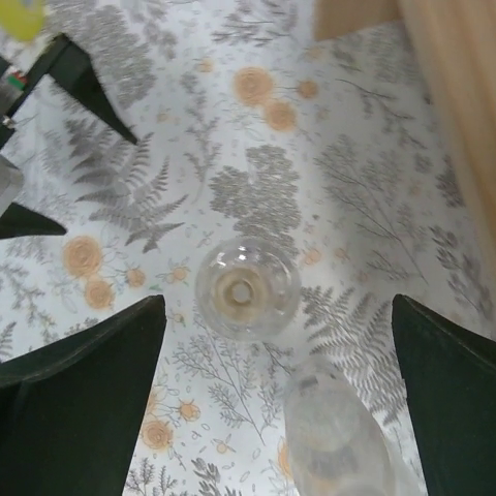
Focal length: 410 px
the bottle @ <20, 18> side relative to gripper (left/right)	Left.
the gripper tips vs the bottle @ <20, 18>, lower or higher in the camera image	Lower.
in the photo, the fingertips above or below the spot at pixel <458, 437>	Above.
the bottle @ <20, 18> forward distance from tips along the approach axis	33.3 cm.
